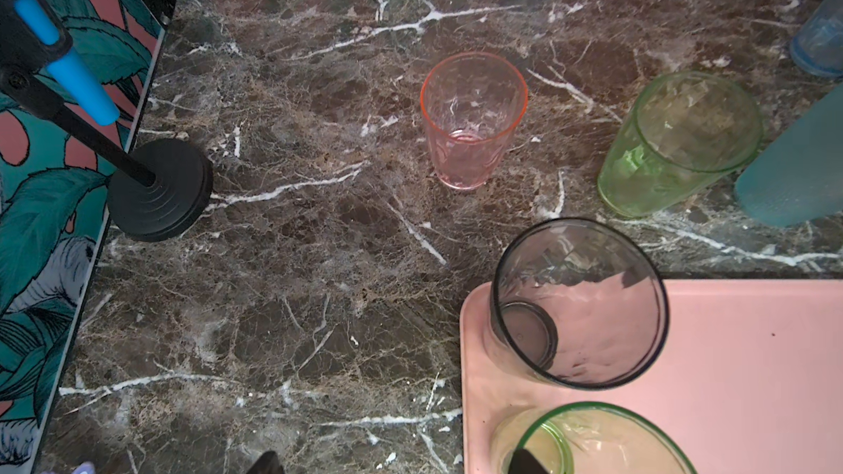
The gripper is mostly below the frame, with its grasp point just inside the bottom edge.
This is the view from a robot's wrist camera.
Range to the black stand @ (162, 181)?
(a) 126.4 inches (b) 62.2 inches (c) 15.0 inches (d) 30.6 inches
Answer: (c) 15.0 inches
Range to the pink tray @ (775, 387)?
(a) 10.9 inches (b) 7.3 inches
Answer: (a) 10.9 inches
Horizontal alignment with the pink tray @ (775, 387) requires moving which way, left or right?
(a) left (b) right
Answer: (b) right
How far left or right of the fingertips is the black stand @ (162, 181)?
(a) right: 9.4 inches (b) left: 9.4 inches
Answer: (b) left: 9.4 inches
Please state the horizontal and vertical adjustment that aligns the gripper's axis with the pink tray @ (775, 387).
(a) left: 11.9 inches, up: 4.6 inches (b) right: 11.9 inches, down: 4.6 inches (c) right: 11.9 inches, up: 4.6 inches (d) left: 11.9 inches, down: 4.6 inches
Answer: (b) right: 11.9 inches, down: 4.6 inches
